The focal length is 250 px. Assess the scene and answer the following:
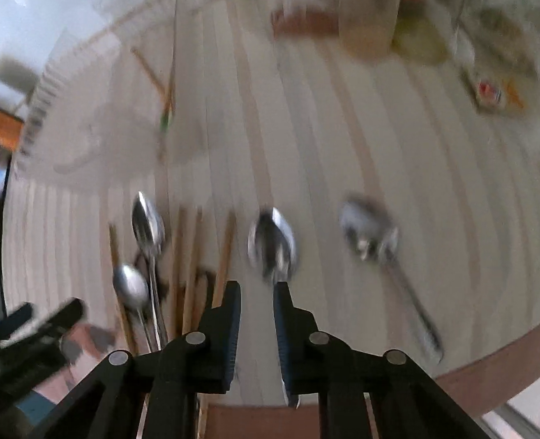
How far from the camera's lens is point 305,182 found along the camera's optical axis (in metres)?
0.188

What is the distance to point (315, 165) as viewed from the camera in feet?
0.620

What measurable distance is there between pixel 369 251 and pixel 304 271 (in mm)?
48

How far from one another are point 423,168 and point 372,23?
132 millimetres

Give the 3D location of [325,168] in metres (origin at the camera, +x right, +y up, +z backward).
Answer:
(0.042, 0.039, -0.187)

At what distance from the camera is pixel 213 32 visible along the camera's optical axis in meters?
0.234

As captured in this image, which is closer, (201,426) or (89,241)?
(201,426)

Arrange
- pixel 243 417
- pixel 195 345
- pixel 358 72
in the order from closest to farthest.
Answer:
pixel 195 345, pixel 243 417, pixel 358 72

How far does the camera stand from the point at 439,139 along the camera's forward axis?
173 millimetres

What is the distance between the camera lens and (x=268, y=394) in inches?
6.44

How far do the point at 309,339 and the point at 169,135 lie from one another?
215 mm

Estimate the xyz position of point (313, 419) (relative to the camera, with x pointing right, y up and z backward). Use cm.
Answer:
(3.7, -15.6, -15.3)

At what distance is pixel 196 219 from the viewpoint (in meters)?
0.198

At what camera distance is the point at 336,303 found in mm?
168

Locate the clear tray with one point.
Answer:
(52, 81)

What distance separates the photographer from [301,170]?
19.1cm

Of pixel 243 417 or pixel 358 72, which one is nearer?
pixel 243 417

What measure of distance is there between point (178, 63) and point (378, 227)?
262 millimetres
